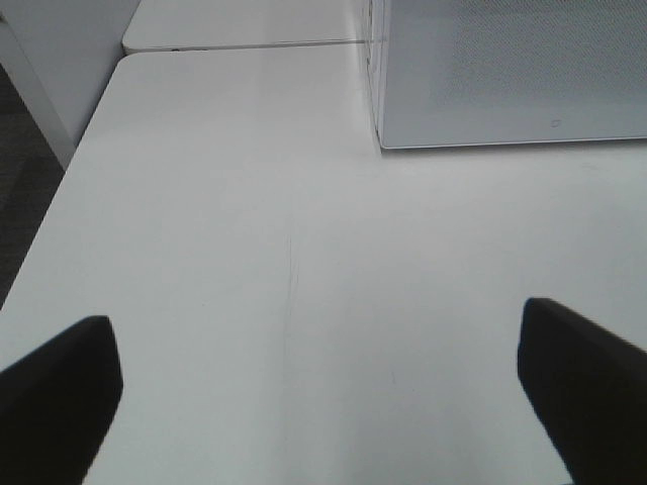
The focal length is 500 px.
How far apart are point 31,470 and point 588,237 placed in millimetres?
466

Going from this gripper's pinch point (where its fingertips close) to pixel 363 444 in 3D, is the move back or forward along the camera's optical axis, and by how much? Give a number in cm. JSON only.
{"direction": "forward", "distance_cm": 22.4}

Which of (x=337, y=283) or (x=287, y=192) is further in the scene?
(x=287, y=192)

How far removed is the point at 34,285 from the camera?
0.45 metres

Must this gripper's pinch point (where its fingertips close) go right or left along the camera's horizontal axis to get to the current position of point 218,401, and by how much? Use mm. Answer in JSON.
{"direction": "left", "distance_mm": 76}

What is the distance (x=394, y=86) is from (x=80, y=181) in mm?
349

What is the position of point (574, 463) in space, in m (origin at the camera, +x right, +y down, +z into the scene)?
(0.051, 0.049, 0.102)

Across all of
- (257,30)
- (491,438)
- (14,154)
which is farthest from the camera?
(14,154)

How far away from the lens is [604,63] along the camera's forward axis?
1.509 feet

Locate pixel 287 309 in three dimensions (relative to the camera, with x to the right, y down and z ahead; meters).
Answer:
(-0.029, 0.075, 0.421)

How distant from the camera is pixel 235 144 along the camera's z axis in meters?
0.57

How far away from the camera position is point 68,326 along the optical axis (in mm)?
422

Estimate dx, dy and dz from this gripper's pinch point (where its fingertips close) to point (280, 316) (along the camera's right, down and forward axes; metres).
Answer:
(-0.034, 0.049, 0.296)

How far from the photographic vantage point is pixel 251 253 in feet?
1.52

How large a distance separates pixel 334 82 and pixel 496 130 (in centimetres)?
22.8

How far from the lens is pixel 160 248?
475 millimetres

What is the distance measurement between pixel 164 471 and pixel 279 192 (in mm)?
273

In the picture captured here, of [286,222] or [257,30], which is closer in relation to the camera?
[286,222]

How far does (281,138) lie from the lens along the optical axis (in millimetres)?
577

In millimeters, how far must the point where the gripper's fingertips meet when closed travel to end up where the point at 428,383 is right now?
277

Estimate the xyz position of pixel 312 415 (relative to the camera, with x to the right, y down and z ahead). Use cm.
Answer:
(-0.6, 14.0, 36.0)

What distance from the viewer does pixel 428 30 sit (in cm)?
42.7

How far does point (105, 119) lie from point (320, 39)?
32.0cm

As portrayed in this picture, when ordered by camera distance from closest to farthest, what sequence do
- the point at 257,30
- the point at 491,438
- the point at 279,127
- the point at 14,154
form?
the point at 491,438 < the point at 279,127 < the point at 257,30 < the point at 14,154

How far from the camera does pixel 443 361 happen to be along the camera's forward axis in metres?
0.38

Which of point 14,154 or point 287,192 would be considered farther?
point 14,154

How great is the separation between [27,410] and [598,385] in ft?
0.33
